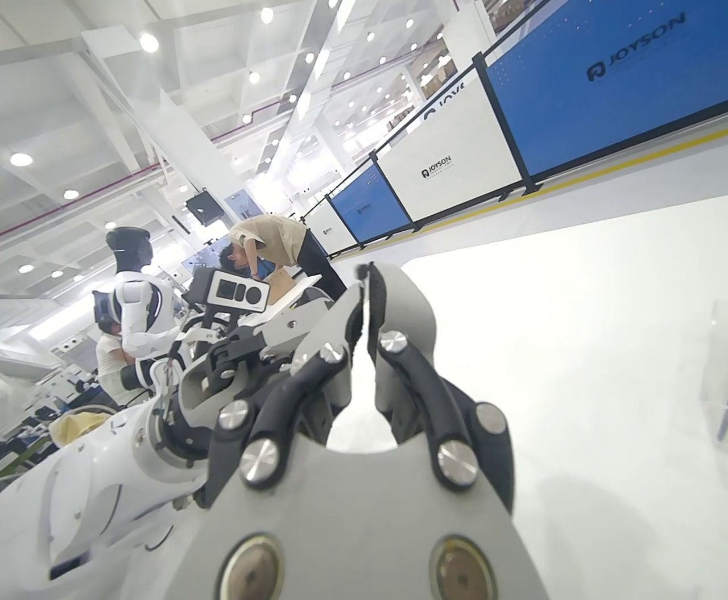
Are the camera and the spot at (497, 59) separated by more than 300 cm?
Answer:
No
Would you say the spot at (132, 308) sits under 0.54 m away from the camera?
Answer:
No
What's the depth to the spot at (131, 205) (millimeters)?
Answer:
4942 mm.
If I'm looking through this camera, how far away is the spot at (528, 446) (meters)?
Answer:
Estimated at 0.216 m.
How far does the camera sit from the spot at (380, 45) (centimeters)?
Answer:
530.2 cm.
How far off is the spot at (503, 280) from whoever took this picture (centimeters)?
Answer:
I'd estimate 41.8 cm.
